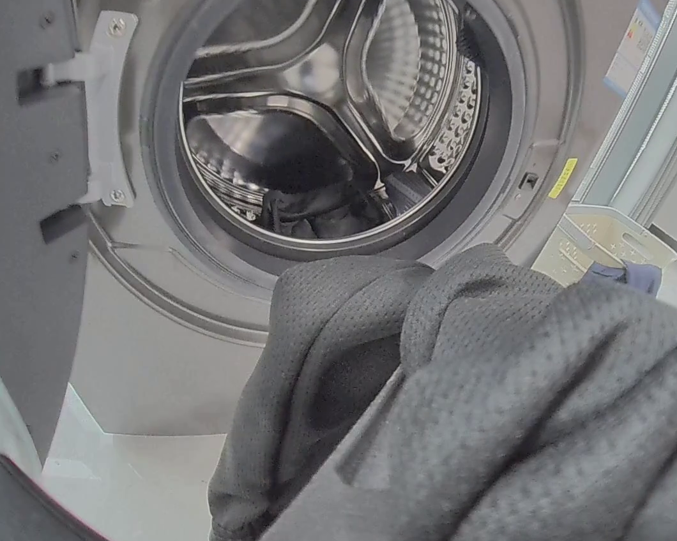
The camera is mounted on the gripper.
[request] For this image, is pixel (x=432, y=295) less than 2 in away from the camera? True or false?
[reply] False.
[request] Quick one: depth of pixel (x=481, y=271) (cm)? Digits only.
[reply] 9.4
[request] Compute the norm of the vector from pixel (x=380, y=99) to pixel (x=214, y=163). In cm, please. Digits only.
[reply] 29.8
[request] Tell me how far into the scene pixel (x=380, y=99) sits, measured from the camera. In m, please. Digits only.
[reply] 0.507
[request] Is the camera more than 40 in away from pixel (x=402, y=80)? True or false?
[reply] False.
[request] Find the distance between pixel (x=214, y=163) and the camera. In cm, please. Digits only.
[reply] 53.6
